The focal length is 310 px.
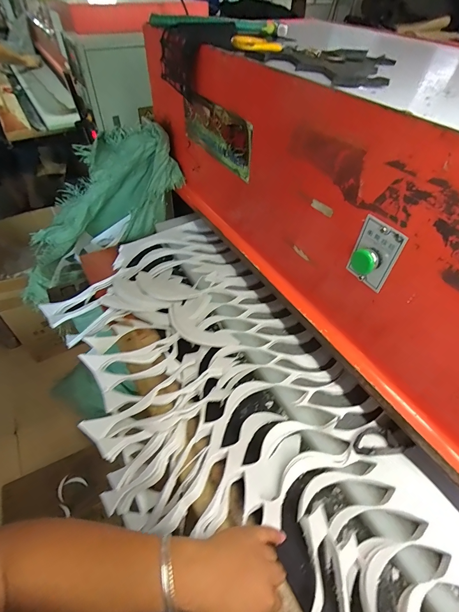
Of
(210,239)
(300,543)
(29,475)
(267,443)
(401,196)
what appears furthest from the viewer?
(29,475)

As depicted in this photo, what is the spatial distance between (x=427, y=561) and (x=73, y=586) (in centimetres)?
42.2

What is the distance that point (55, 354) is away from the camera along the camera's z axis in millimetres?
1596

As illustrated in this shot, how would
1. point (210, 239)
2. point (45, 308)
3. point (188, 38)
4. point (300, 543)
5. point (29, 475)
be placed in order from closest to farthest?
point (300, 543) < point (188, 38) < point (45, 308) < point (210, 239) < point (29, 475)

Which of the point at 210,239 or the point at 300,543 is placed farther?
the point at 210,239

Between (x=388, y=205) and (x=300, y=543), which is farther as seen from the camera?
(x=300, y=543)

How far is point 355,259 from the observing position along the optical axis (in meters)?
0.411

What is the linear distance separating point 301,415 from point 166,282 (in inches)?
17.22

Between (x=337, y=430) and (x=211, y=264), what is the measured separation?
46.9 cm

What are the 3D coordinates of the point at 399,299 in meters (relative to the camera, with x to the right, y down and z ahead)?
(0.346, -0.013, 0.621)

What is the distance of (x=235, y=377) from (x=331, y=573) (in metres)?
0.305

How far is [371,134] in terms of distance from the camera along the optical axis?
35.2 centimetres

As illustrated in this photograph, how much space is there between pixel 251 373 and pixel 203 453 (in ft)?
0.574

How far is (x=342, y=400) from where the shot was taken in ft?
1.775

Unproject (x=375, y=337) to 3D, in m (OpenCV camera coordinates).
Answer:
(0.314, 0.068, 0.658)

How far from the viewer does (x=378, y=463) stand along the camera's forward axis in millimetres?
458

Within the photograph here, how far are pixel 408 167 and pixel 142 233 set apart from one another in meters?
0.732

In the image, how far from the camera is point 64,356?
5.275 feet

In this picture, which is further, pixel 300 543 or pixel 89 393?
pixel 89 393

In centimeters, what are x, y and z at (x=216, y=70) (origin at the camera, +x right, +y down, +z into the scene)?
(-2.4, -42.8, 55.4)

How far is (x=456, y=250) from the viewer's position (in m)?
0.317

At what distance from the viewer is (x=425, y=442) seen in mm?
420

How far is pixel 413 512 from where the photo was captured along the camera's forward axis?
1.359ft
